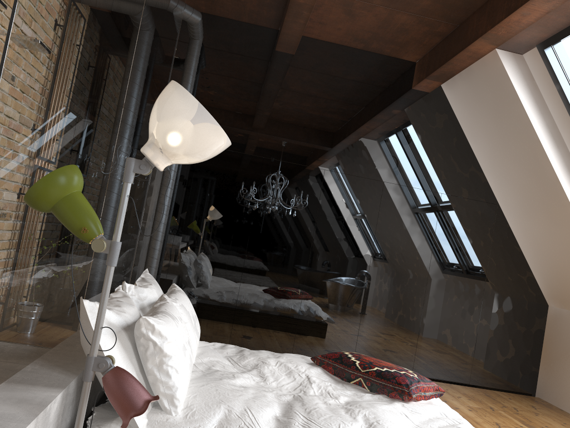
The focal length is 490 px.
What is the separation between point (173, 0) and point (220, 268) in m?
2.56

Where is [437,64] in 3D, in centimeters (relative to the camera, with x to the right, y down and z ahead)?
(148, -144, 479)

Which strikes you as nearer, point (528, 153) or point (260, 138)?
point (528, 153)

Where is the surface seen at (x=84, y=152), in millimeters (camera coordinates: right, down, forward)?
(-892, -271, 2193)

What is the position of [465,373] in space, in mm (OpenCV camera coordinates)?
(1955, 1726, 5360)

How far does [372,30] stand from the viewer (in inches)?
191

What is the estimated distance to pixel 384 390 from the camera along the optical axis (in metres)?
2.88

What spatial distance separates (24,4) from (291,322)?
13.8ft

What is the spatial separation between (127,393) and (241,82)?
4.19 metres

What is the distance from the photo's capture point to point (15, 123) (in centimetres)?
147

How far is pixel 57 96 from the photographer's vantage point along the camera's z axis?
1754mm

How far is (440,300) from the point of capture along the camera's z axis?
535 cm

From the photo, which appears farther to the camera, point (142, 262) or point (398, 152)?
point (398, 152)

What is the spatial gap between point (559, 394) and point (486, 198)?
2.15 metres

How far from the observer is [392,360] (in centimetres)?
526

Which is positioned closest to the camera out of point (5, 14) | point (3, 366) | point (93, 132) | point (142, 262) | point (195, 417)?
point (3, 366)

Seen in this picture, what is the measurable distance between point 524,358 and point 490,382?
48 cm

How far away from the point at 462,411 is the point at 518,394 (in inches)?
61.4

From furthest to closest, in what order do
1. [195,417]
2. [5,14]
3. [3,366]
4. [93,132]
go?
[5,14] > [93,132] > [195,417] > [3,366]

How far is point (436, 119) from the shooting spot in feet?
17.8

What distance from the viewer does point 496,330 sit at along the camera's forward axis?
542 centimetres

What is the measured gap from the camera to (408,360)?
5.28m

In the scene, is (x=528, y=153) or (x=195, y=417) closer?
(x=195, y=417)
